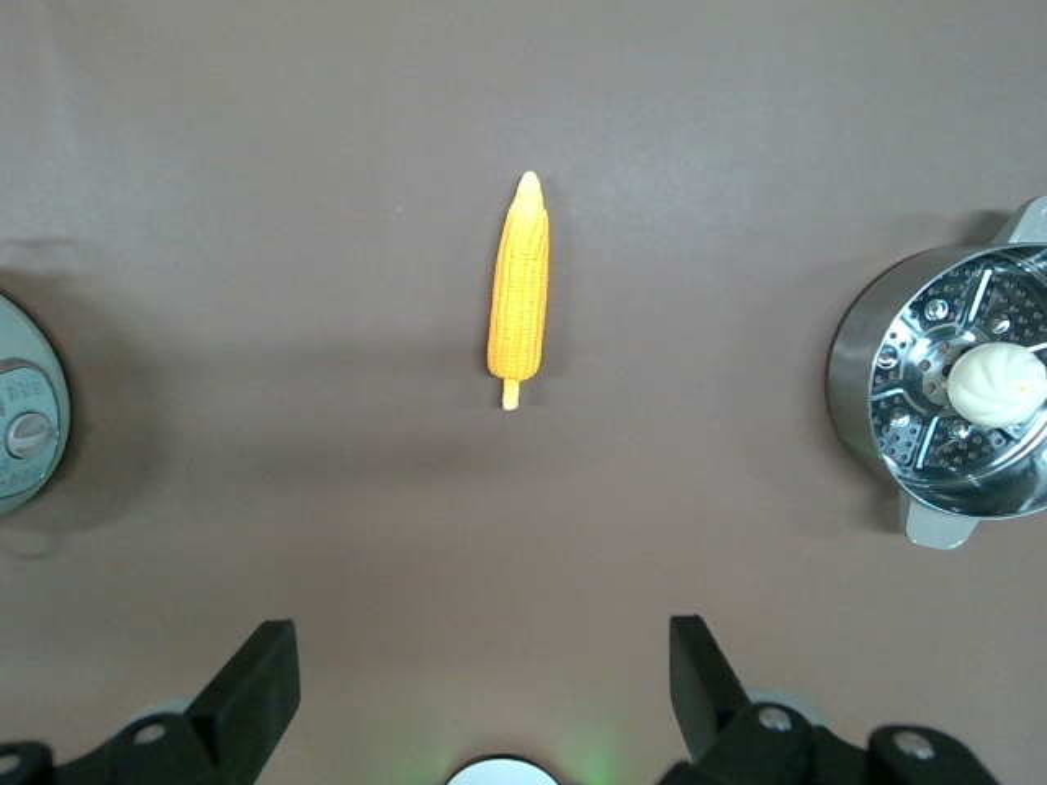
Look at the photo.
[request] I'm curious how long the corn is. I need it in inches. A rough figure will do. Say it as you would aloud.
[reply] Eight inches
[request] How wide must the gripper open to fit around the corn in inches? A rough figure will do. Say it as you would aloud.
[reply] Two inches
